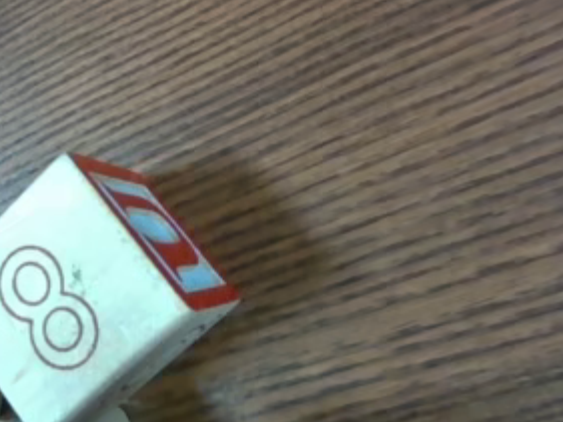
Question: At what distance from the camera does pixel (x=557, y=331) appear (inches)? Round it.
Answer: 4 inches

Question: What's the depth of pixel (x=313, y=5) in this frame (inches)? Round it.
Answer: 4 inches

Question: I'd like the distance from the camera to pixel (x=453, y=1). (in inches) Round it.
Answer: 4 inches

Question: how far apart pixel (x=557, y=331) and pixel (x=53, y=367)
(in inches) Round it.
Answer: 3 inches

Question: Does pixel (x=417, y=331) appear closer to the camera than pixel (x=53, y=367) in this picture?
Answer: No

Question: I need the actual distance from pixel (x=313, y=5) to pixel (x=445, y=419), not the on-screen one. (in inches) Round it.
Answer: 3 inches

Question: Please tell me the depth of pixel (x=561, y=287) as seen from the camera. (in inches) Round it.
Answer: 4 inches

